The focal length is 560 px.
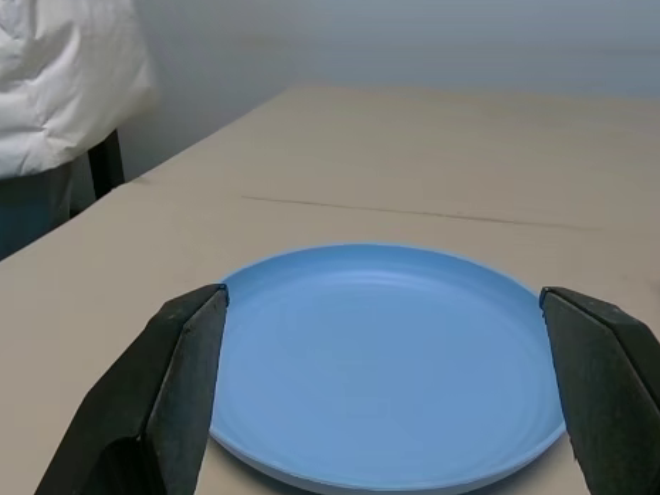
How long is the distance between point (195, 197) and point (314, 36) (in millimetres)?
967

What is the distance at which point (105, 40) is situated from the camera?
0.59m

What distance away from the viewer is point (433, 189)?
1.790ft

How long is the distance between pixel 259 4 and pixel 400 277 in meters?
1.22

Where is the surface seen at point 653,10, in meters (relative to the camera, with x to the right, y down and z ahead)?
(0.683, -0.500, 1.160)

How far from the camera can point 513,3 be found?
122.5cm

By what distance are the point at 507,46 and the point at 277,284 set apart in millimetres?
1127

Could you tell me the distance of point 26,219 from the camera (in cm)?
61.8

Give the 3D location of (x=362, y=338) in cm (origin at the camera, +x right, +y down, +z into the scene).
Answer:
(1.8, 5.0, 30.4)

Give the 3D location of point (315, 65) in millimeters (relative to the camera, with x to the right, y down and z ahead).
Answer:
(-34, -457, 1401)

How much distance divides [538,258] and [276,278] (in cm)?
19.3

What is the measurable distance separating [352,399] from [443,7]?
120.8 cm

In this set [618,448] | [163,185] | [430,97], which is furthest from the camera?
[430,97]

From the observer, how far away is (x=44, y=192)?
62.2 centimetres

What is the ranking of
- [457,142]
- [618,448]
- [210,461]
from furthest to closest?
1. [457,142]
2. [210,461]
3. [618,448]

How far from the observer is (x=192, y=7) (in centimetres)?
142.9

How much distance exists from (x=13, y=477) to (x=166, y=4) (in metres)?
1.45

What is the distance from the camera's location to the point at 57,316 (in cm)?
34.1

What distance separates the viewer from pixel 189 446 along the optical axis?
0.306ft

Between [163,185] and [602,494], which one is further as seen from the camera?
[163,185]

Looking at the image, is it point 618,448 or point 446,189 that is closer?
point 618,448

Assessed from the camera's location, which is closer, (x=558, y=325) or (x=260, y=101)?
(x=558, y=325)

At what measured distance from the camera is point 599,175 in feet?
1.89
